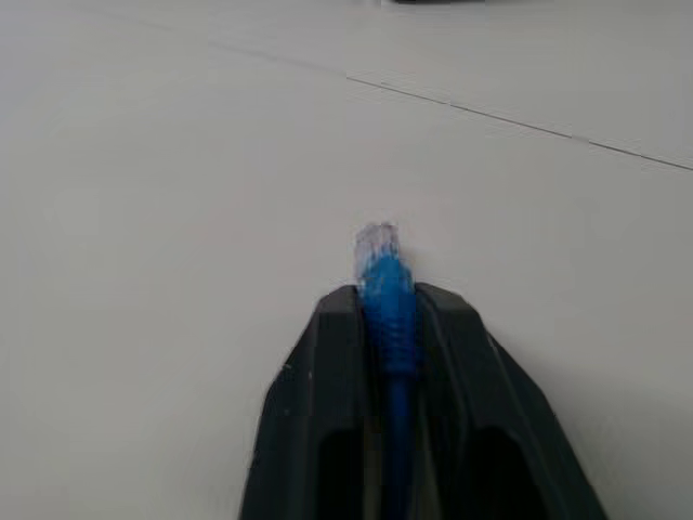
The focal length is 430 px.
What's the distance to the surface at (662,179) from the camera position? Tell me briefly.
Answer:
The depth of the surface at (662,179) is 146 mm.
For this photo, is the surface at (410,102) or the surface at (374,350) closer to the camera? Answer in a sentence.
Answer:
The nearer to the camera, of the surface at (410,102) and the surface at (374,350), is the surface at (374,350).
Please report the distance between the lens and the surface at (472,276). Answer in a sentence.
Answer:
Relative to the camera, the surface at (472,276) sits at a depth of 117 mm.
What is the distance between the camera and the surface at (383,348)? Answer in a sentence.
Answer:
From where the picture was taken, the surface at (383,348) is about 81 mm away.
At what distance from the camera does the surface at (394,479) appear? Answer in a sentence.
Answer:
The z-distance from the camera to the surface at (394,479) is 73 mm.
